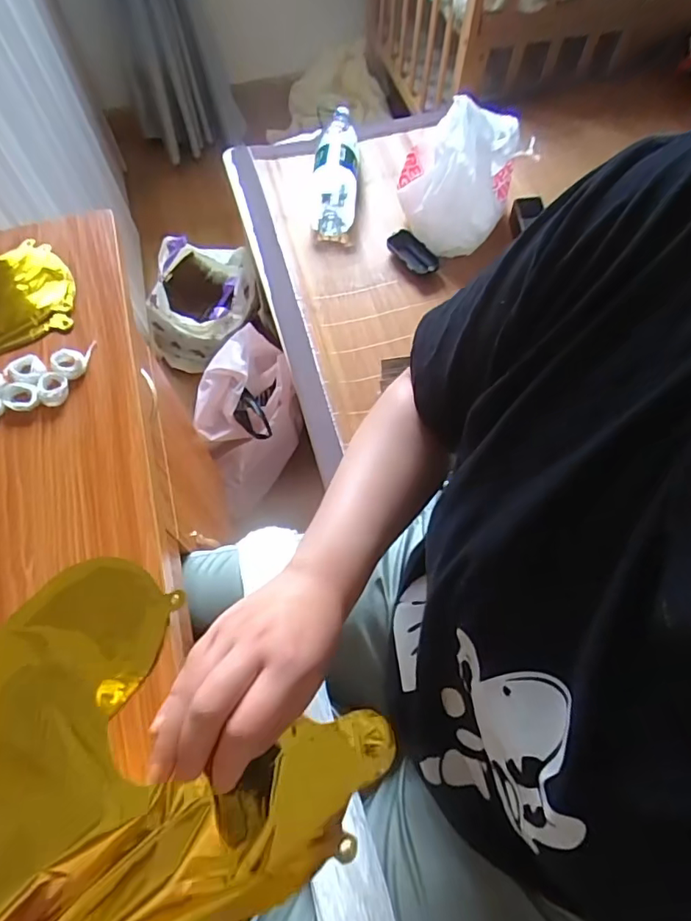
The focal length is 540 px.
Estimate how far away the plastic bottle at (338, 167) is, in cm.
107.7
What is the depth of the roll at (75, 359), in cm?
49.9
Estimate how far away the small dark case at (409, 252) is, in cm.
98.5
